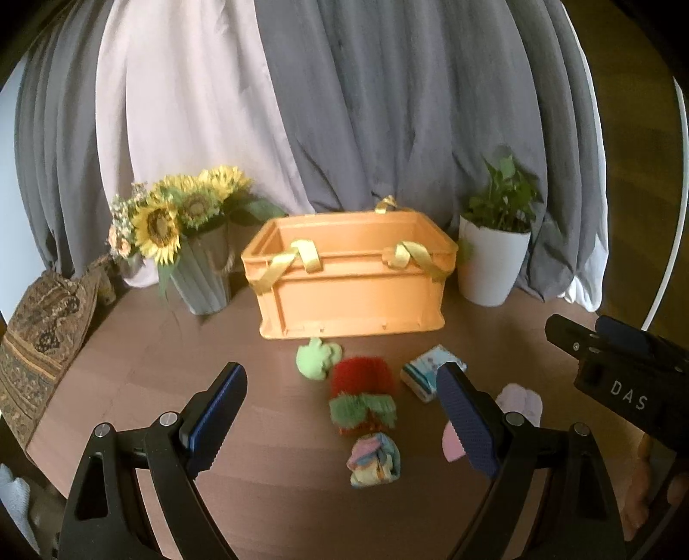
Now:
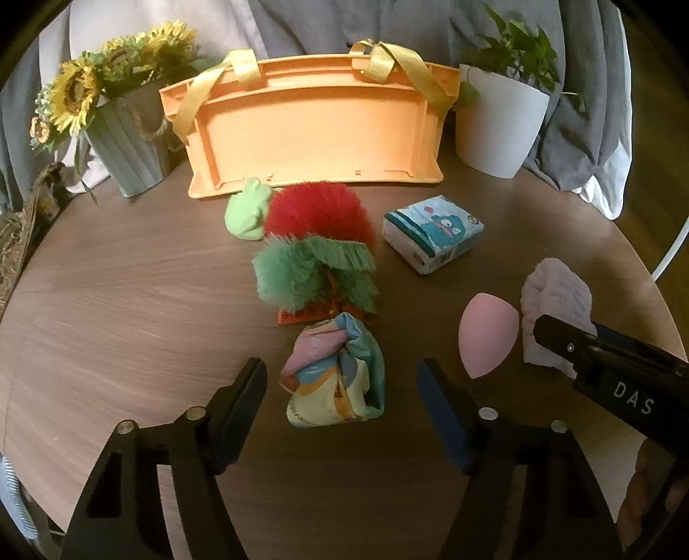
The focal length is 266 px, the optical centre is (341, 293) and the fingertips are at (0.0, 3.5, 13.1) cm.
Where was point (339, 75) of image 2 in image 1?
[373, 263]
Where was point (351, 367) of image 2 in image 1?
[383, 457]
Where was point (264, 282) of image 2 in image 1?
[335, 416]
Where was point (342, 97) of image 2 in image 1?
[375, 278]
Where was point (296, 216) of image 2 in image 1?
[355, 381]
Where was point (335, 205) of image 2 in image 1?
[375, 375]
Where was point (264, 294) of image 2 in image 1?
[335, 421]
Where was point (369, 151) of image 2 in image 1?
[392, 312]
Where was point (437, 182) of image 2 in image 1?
[440, 328]
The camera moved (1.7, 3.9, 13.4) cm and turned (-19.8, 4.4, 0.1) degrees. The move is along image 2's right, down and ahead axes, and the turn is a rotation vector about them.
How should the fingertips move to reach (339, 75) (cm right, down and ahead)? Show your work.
Match in image 1: (373, 263)
Lens distortion: too large to triangulate
Depth ≈ 17.1 cm
Right of the camera ≈ -0.2 cm
Down from the camera ≈ -18.6 cm
Offset = (right, down, depth) - fingertips = (-0.2, -18.6, 17.1) - (0.0, 3.5, 13.1) = (-0.2, -22.1, 4.0) cm
Between the fingers? no
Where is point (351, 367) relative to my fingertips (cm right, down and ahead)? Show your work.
Match in image 1: (383, 457)
Lens distortion: too large to triangulate
Depth ≈ 10.9 cm
Right of the camera = (x - centre x) * depth / focal length = (351 - 341) * 10.9 / 266 = 0.4 cm
Down from the camera = (y - centre y) * depth / focal length = (367 - 293) * 10.9 / 266 = 3.0 cm
Offset = (right, down, depth) - fingertips = (0.4, 3.0, 10.9) - (0.0, 3.5, 13.1) = (0.4, -0.5, -2.2) cm
Between the fingers? yes
